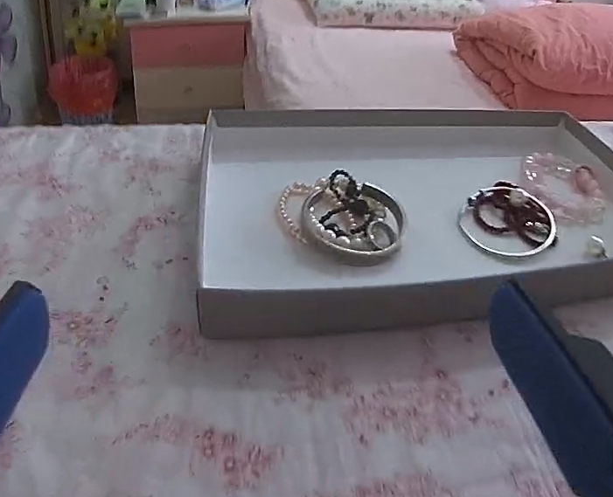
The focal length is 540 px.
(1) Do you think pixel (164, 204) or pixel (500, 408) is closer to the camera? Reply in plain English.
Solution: Pixel (500, 408), I think.
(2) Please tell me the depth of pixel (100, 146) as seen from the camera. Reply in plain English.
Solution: That's 42.4 centimeters.
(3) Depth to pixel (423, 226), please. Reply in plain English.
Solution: About 36.0 centimeters from the camera.
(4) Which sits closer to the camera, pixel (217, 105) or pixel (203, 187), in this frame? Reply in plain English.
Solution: Pretty sure it's pixel (203, 187).
